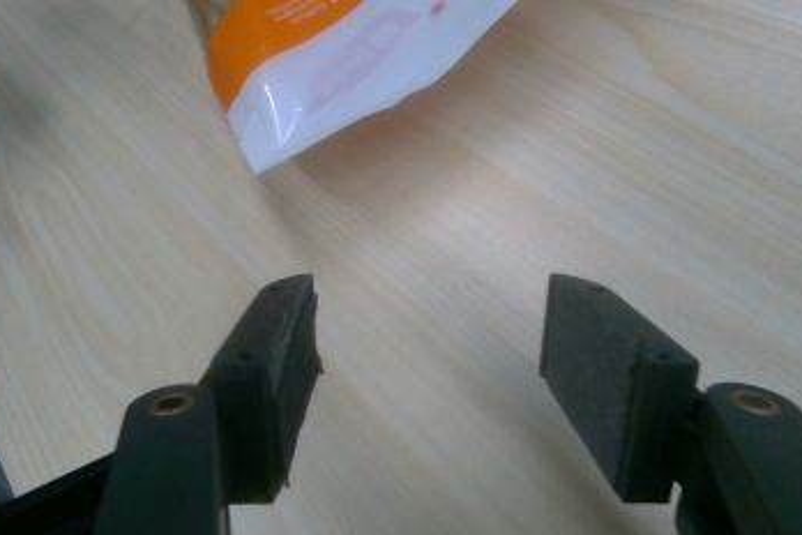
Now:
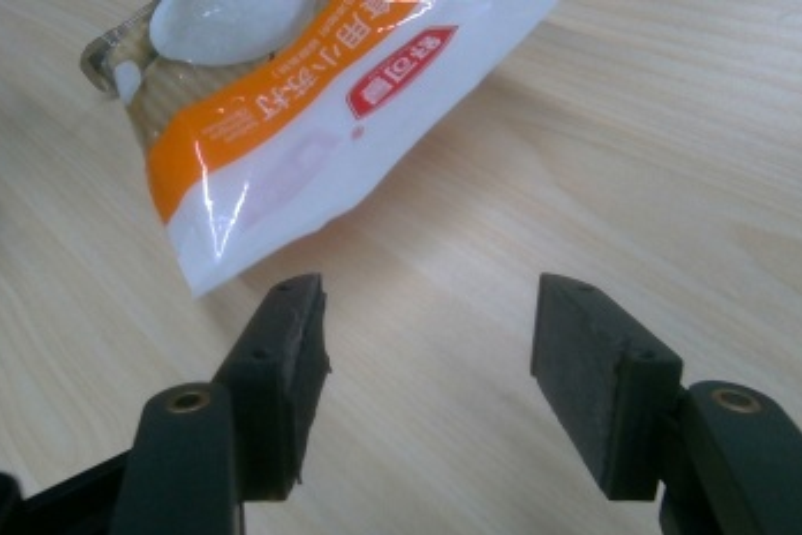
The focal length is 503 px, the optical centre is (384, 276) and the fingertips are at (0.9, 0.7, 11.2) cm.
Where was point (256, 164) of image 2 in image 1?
[325, 46]
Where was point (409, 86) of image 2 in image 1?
out of view
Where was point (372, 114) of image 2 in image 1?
out of view
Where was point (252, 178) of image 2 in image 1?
[319, 61]
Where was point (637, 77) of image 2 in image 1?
out of view
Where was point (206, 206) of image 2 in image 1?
[269, 91]
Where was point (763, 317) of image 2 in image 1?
out of view
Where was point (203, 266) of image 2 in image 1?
[266, 149]
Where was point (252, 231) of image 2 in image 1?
[318, 114]
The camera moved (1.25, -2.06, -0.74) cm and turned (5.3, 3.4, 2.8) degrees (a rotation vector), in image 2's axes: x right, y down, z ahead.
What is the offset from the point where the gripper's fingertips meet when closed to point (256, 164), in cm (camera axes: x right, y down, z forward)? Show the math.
Match in image 1: (325, 46)
Lens distortion: small
Without the rotation = (325, 46) rotated by (-5.3, -3.4, -2.8) degrees = (287, 102)
Shift in y = 102 − 164 = -62 px
Pixels from centre = 102 − 276 = -174 px
Depth = (focal length × move down − pixels from centre × move ahead) / shift = (503 × (-2.06) − (-174) × (-0.74)) / (-62) = (-1036.18 − 128.76) / (-62) = -1164.94 / (-62) = 18.8 cm
Right of the camera = (x − centre x) × depth / focal length = (256 − 384) × 18.8 / 503 = -4.8 cm
Down from the camera = (y − centre y) × depth / focal length = (164 − 276) × 18.8 / 503 = -4.2 cm
Offset = (right, down, depth) − fingertips = (-4.8, -4.2, 18.8) − (0.9, 0.7, 11.2) = (-5.7, -4.9, 7.6) cm
Is that point where the fingertips would close? no
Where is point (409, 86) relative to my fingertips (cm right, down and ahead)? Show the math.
Match in image 1: out of view, so can't triangulate
Depth ≈ 17.5 cm
Right of the camera = (x − centre x) × depth / focal length = (409 − 384) × 17.5 / 503 = 0.9 cm
Down from the camera = (y − centre y) × depth / focal length = (86 − 276) × 17.5 / 503 = -6.6 cm
Offset = (right, down, depth) − fingertips = (0.9, -6.6, 17.5) − (0.9, 0.7, 11.2) = (0.0, -7.3, 6.3) cm
Is that point where the fingertips would close? no
